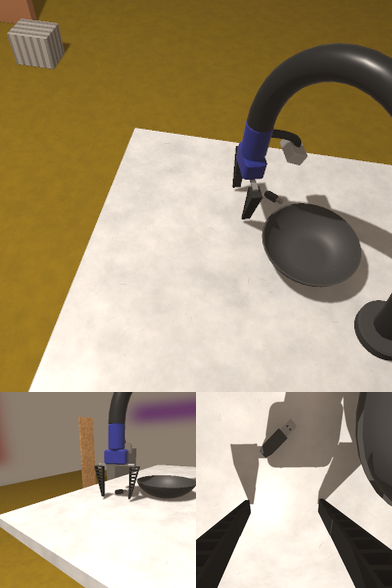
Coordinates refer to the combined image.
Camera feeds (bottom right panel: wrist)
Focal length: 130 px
Between the plug at (277, 439) and point (295, 497), the one lying at greater depth is point (295, 497).
Of the two, point (290, 547) and point (239, 404), the one nearest the camera is point (239, 404).
The camera sees point (215, 398) at a depth of 3.9 inches.
Point (255, 427) has a depth from the camera of 4.4 inches.
The plug at (277, 439) lies at a distance from point (255, 427) of about 1.1 inches.
The camera sees point (232, 586) at a depth of 7.8 inches.
Measured from the camera, point (329, 466) is 5.2 inches away.
